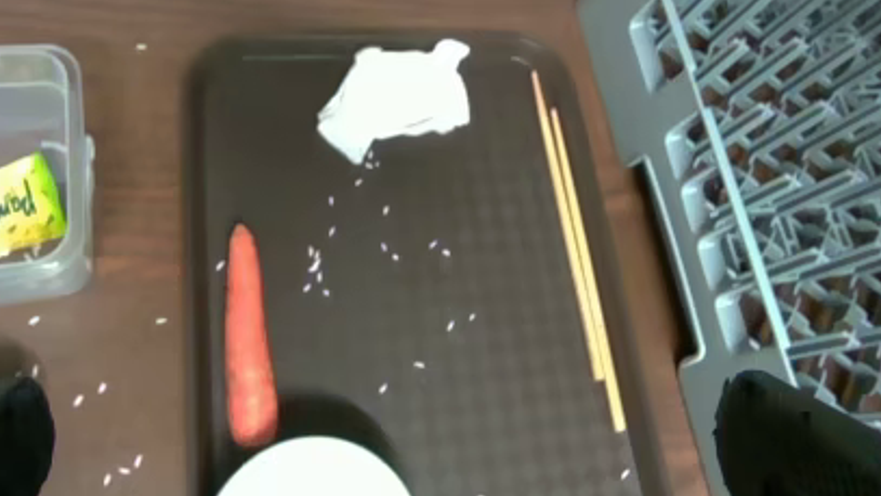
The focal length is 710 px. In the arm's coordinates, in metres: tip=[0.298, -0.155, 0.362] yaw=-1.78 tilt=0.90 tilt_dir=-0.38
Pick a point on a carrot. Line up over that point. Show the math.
Carrot: pixel (254, 408)
Spot straight below the gripper: (252, 460)
Offset right in the picture ≈ -0.001 m
Offset up in the picture ≈ 0.029 m
Picture right, in the arm's axes = (cos(yaw), sin(yaw)) = (cos(-1.78), sin(-1.78)) = (-0.208, -0.978)
Picture up, in the arm's axes = (-sin(yaw), cos(yaw)) = (0.978, -0.208)
Move = offset right × picture right + offset up × picture up = -0.001 × (-0.208, -0.978) + 0.029 × (0.978, -0.208) = (0.029, -0.005) m
Goal = tip + move = (0.298, -0.155) + (0.029, -0.005) = (0.327, -0.160) m
Distance to move = √(0.029² + (-0.005)²) = 0.029 m
Lined up before the move (within 0.02 m)? 0.029 ≥ 0.02, so no
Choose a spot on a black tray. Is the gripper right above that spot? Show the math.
Black tray: pixel (490, 423)
Spot straight below the gripper: (252, 460)
Offset right in the picture ≈ 0.153 m
Offset up in the picture ≈ 0.026 m
Picture right, in the arm's axes = (cos(yaw), sin(yaw)) = (cos(-1.78), sin(-1.78)) = (-0.208, -0.978)
Picture up, in the arm's axes = (-sin(yaw), cos(yaw)) = (0.978, -0.208)
Move = offset right × picture right + offset up × picture up = 0.153 × (-0.208, -0.978) + 0.026 × (0.978, -0.208) = (-0.006, -0.155) m
Goal = tip + move = (0.298, -0.155) + (-0.006, -0.155) = (0.292, -0.310) m
Distance to move = √((-0.006)² + (-0.155)²) = 0.155 m
Lined up (within 0.02 m)? 0.155 ≥ 0.02, so no
